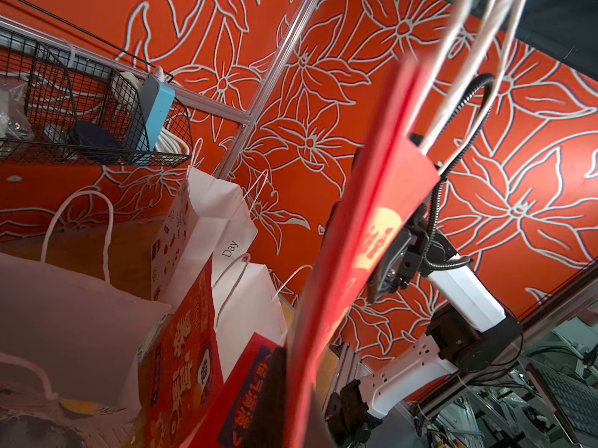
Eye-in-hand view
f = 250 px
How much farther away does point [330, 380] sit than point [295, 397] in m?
0.676 meters
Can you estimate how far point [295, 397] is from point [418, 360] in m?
0.559 meters
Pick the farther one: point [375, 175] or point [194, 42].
point [194, 42]
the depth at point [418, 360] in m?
0.528 meters
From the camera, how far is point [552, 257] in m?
0.670 meters
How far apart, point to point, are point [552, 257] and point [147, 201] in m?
1.136 meters
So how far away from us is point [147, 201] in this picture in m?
0.770 meters
